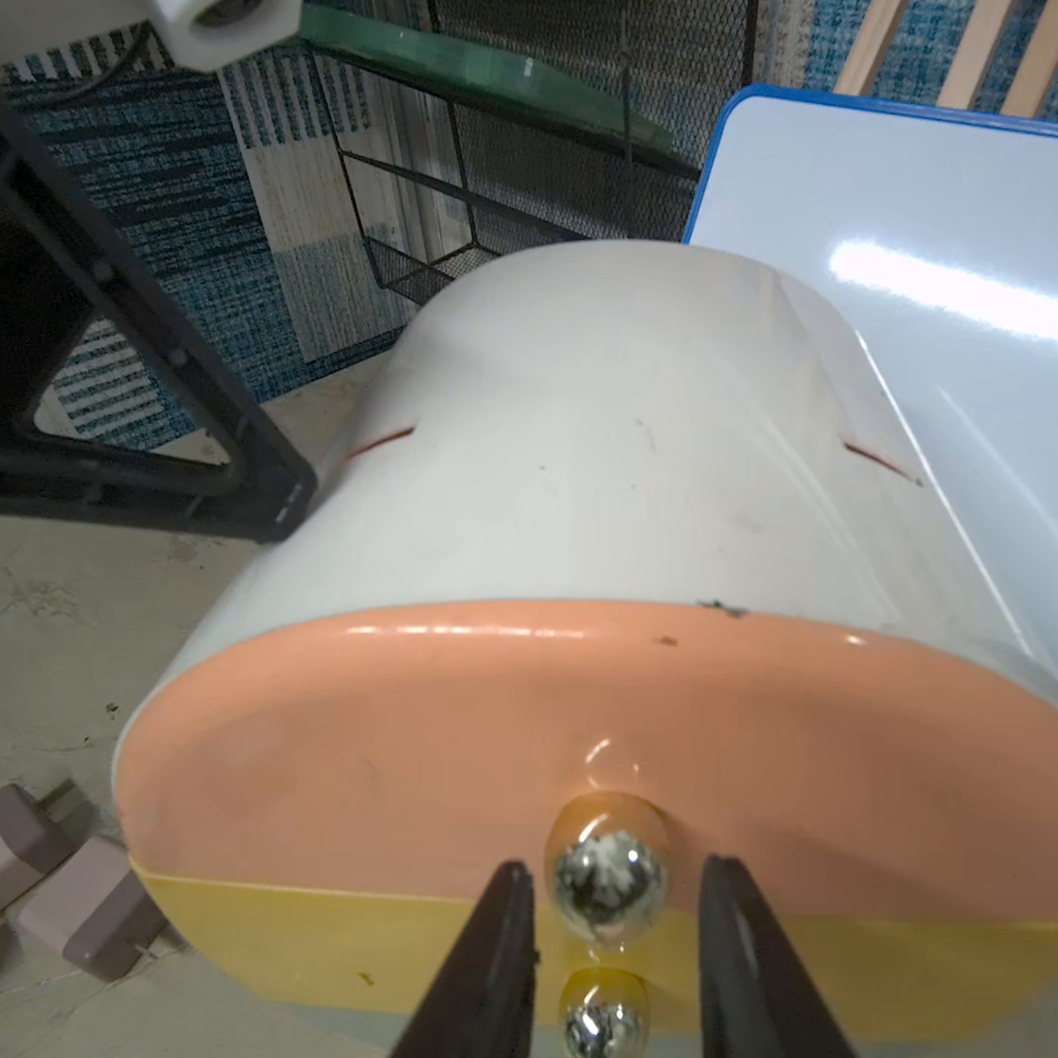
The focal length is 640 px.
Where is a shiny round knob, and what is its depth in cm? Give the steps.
Pixel: (607, 842)
Edge pixels: (547, 869), (668, 869)
Size in the image = 668 - 547 = 121 px
Actual size ≈ 1.9 cm
Distance from the camera = focal length × actual size / size in the image = 640 × 1.9 / 121 = 10.0 cm
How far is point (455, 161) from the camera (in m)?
0.626
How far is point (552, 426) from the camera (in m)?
0.137
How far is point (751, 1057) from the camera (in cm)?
6.5
